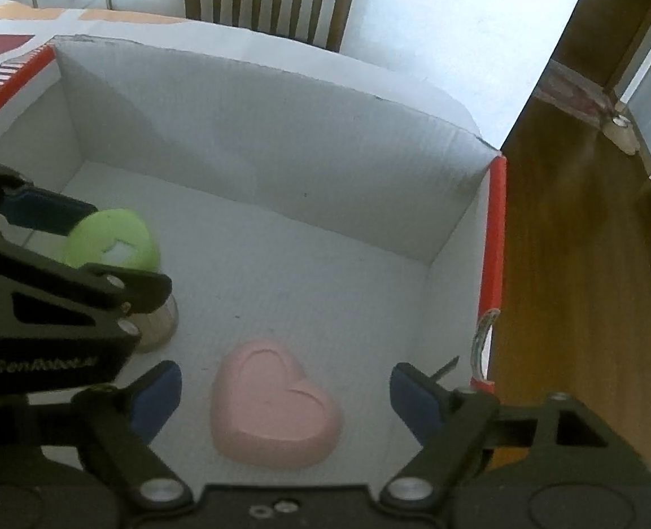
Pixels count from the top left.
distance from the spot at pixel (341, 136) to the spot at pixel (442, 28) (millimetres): 942
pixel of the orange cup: Orange cup not visible.
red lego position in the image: Red lego not found.
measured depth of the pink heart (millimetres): 195
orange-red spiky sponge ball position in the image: Not in frame.
